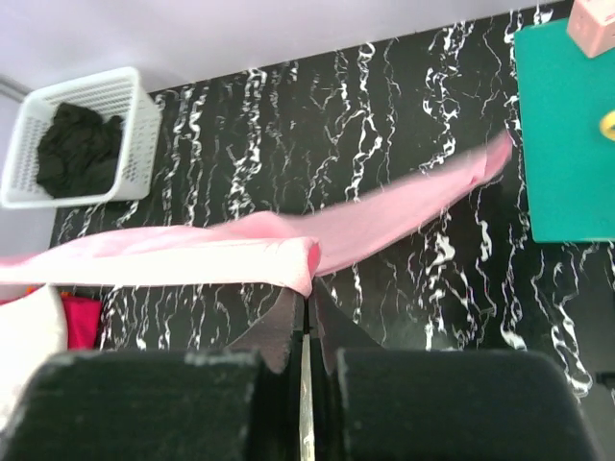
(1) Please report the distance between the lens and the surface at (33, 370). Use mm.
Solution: 674 millimeters.
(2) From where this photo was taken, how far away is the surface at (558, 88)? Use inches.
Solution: 19.6 inches.
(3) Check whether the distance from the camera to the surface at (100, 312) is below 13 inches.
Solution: No.
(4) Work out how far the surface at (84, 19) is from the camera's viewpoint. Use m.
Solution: 0.609 meters.
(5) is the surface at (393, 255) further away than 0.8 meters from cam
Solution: No.
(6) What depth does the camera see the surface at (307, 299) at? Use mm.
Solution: 118 millimeters.
